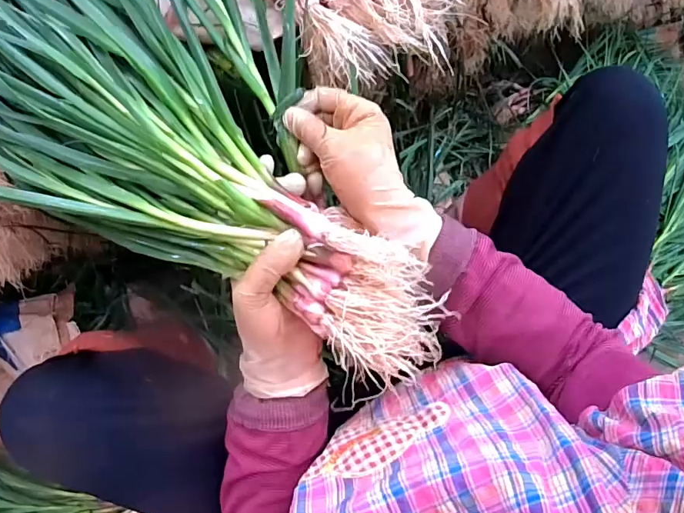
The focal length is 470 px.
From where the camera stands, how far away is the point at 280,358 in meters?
0.349

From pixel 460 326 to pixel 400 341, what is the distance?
80 mm

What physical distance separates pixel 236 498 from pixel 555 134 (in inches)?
18.88

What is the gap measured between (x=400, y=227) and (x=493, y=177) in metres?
0.265

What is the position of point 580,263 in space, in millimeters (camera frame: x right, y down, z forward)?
(256, 7, 457)

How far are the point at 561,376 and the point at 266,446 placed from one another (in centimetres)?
25.1

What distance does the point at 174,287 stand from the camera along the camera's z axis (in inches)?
27.67

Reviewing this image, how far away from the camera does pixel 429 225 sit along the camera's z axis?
361mm

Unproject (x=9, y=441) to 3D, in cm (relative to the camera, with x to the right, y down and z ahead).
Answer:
(-28.2, 16.8, 31.6)

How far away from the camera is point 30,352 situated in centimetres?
57.0

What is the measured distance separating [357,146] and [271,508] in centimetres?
30.2

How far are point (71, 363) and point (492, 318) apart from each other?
15.31 inches

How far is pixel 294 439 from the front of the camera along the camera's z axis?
352 mm

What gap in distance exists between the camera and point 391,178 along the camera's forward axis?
14.28 inches

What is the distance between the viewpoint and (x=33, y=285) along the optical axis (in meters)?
0.603

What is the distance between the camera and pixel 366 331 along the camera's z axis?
316mm

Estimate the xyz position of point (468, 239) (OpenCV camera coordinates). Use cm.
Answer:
(10.0, -1.3, 36.3)

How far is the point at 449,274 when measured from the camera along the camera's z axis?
14.12 inches
